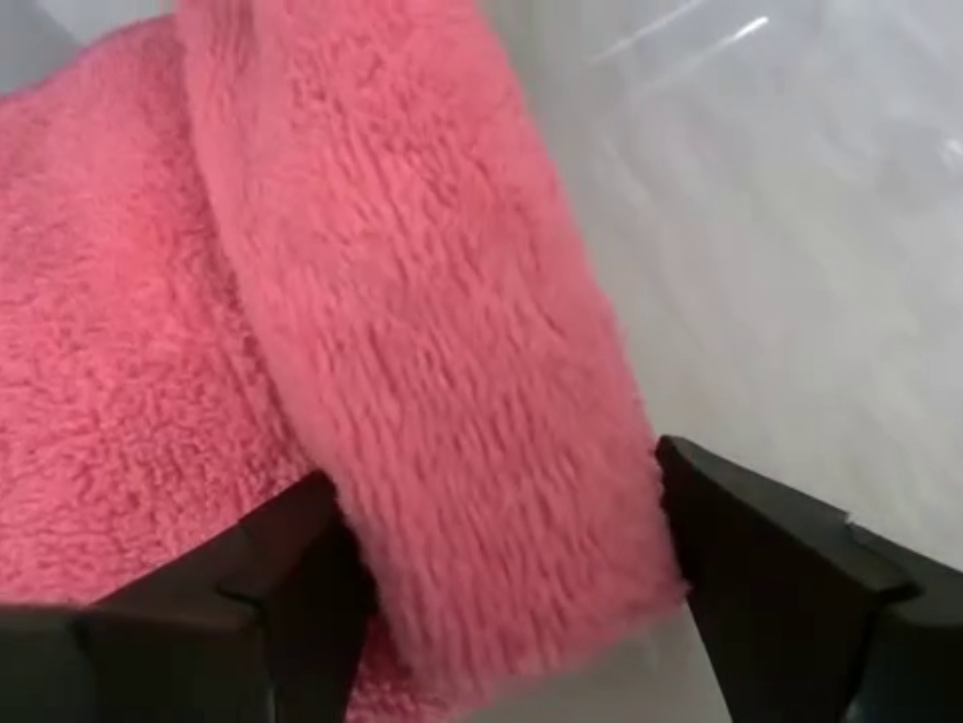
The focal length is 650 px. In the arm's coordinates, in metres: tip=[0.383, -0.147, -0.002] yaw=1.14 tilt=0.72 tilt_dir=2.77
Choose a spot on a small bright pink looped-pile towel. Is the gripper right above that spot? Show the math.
Small bright pink looped-pile towel: pixel (205, 274)
Where the gripper would land: (527, 481)
Error right in the picture ≈ -0.055 m
Error up in the picture ≈ 0.034 m
Picture right, in the arm's axes = (cos(yaw), sin(yaw)) = (cos(1.14), sin(1.14)) = (0.418, 0.909)
Picture up, in the arm's axes = (-sin(yaw), cos(yaw)) = (-0.909, 0.418)
Move = error right × picture right + error up × picture up = -0.055 × (0.418, 0.909) + 0.034 × (-0.909, 0.418) = (-0.054, -0.036) m
Target = tip + move = (0.383, -0.147) + (-0.054, -0.036) = (0.329, -0.183) m
Length of the move = √((-0.054)² + (-0.036)²) = 0.065 m
Lined up (within 0.02 m)? 0.065 ≥ 0.02, so no
